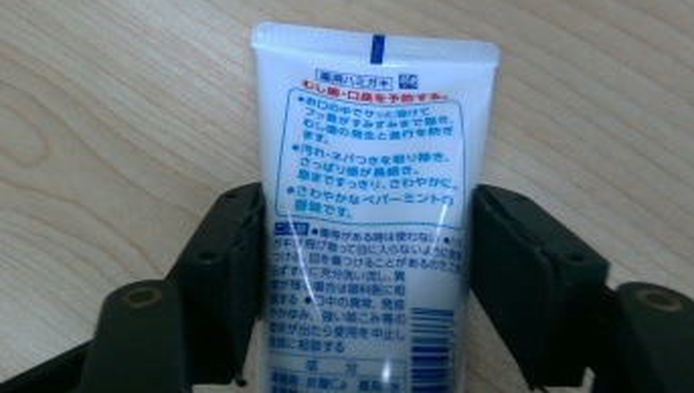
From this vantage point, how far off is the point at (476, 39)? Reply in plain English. That's 11.8 cm.
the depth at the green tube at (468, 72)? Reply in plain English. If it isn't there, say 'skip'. skip
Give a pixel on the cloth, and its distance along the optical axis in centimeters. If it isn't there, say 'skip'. skip
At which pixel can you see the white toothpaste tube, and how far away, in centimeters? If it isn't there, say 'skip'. (371, 197), 8.3 cm
